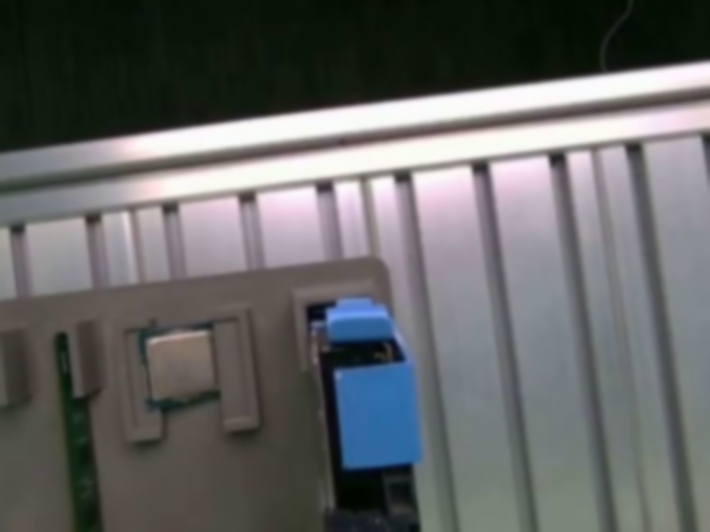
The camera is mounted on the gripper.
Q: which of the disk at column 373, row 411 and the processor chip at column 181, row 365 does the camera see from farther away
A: The processor chip
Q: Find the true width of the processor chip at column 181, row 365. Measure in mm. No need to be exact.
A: ~32 millimetres
